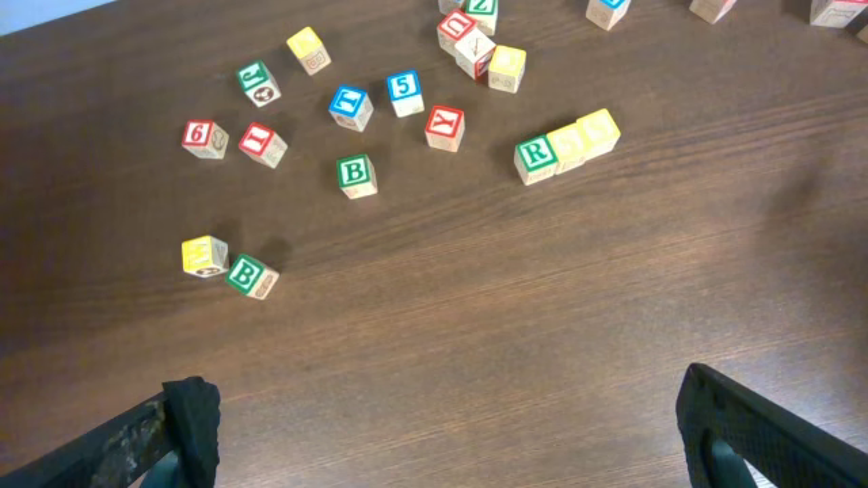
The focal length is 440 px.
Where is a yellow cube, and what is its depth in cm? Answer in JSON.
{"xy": [601, 134], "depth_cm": 39.7}
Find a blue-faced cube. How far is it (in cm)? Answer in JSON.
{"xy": [404, 87], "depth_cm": 43.5}
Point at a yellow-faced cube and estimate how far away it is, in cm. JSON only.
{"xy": [206, 250], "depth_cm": 41.6}
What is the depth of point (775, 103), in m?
0.414
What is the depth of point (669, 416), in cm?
35.9
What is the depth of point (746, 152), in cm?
40.6
